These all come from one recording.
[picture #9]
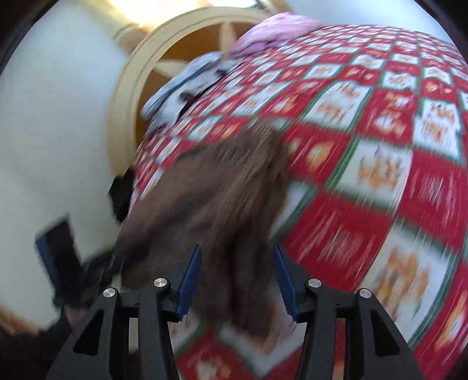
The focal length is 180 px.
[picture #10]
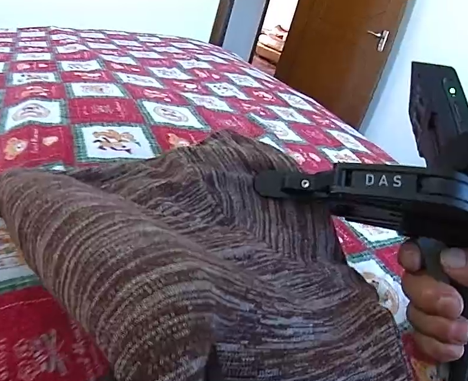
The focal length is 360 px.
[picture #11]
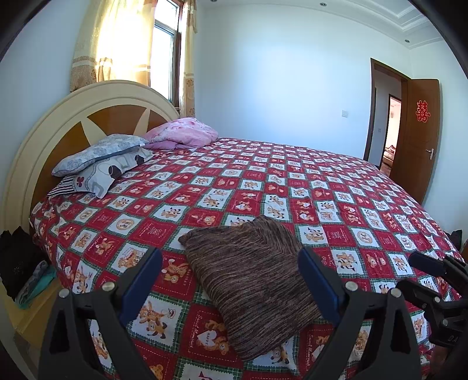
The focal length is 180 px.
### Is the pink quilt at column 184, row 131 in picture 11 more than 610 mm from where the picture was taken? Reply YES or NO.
YES.

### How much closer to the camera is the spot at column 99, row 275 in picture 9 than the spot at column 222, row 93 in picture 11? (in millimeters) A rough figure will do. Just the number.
1981

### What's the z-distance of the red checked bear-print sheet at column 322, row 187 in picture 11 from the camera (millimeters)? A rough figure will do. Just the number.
661

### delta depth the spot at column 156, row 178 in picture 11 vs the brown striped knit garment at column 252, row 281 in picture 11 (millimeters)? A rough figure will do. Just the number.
465

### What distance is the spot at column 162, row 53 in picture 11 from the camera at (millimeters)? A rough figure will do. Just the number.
1292

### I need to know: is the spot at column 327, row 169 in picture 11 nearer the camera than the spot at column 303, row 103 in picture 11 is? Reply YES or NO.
YES.

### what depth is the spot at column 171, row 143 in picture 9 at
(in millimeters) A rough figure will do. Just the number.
483

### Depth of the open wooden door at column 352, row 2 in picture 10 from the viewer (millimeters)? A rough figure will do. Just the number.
2260

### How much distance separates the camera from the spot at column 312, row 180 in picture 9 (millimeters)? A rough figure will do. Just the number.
171

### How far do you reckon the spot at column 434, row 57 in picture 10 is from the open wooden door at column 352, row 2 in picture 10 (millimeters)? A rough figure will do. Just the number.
701

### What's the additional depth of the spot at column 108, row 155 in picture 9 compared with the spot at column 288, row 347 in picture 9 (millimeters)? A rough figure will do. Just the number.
775

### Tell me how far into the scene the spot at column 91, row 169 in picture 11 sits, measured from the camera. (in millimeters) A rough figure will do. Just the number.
555

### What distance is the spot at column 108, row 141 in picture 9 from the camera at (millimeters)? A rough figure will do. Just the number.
838

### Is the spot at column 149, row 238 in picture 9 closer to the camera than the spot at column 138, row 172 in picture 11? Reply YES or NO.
YES.

